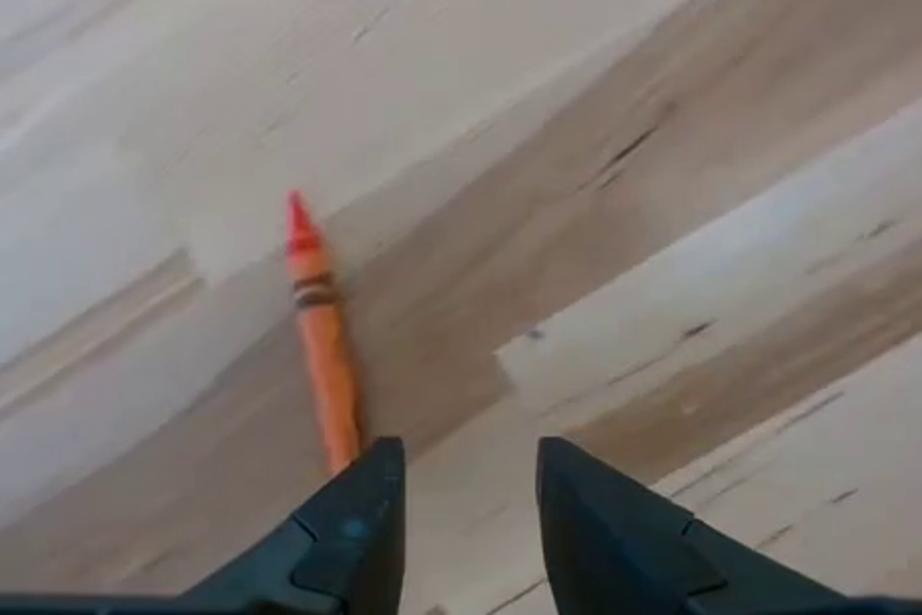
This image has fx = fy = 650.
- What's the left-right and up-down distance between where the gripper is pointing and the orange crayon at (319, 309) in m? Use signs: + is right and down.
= [-0.032, -0.017]
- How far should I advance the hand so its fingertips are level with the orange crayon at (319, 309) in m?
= 0.041
